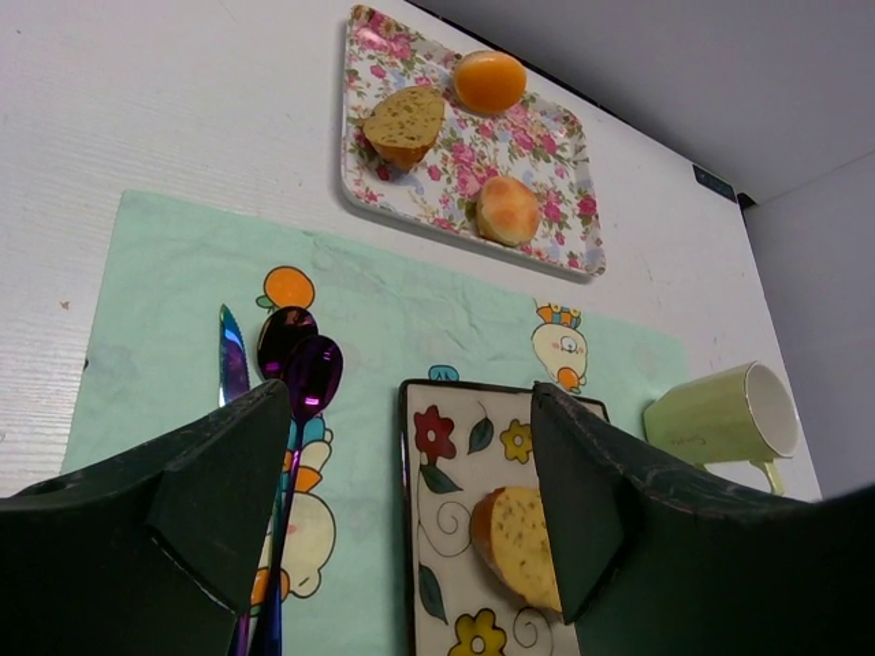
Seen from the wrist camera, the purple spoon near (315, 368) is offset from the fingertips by 66 millimetres to the left.
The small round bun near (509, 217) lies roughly 346 millimetres from the fingertips.
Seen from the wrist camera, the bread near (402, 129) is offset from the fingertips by 17 millimetres to the left.
